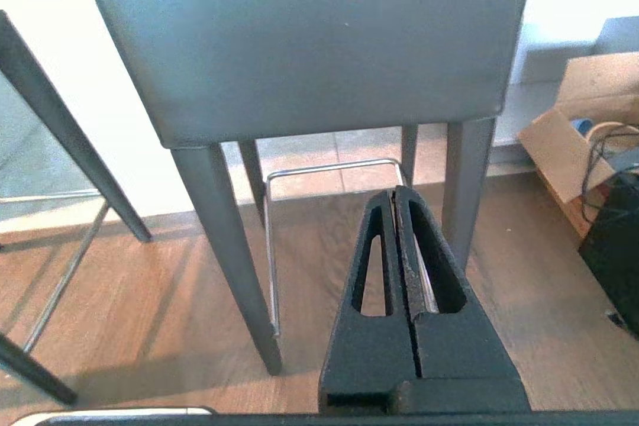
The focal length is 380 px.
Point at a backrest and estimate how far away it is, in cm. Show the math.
Pixel: (251, 68)
Opposite edges: (129, 73), (508, 73)
Size in pixels = 508 − 129 = 379 px
Actual size ≈ 36.8 cm
Distance from the camera = focal length × actual size / size in pixels = 380 × 36.8 / 379 = 36.9 cm
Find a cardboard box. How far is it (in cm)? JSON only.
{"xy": [601, 98], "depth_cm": 103.1}
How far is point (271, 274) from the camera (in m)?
0.906
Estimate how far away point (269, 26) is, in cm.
32.6
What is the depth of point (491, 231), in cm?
100.7
